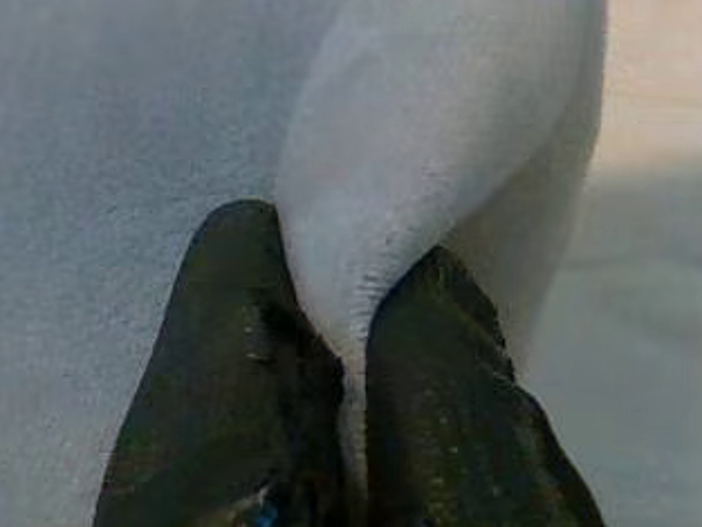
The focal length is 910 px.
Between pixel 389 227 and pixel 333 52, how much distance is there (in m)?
0.030

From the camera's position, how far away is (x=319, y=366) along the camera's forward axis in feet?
0.236

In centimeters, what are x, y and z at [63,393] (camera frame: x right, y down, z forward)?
(-3.1, 1.4, 9.6)

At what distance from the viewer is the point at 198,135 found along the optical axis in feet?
0.351

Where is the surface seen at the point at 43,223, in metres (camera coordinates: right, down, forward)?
(-0.037, -0.005, 0.107)

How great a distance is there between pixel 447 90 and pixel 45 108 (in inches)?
2.11

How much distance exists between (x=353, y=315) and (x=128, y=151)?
46mm

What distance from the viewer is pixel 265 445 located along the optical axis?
62 millimetres

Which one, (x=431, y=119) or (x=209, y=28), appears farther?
(x=209, y=28)

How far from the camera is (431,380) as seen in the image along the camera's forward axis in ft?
0.223

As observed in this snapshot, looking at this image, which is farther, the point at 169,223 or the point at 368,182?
the point at 169,223

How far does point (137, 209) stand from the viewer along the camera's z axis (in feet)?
0.343

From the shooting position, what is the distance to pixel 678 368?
1.045ft

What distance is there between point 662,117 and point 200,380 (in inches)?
15.03

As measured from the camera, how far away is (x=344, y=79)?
0.095 metres

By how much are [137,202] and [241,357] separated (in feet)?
0.143

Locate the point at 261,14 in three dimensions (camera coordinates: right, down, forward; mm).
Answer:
(-11, -31, 111)

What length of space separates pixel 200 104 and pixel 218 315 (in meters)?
0.044

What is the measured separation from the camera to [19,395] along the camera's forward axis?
9.7cm

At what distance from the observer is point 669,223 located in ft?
1.199
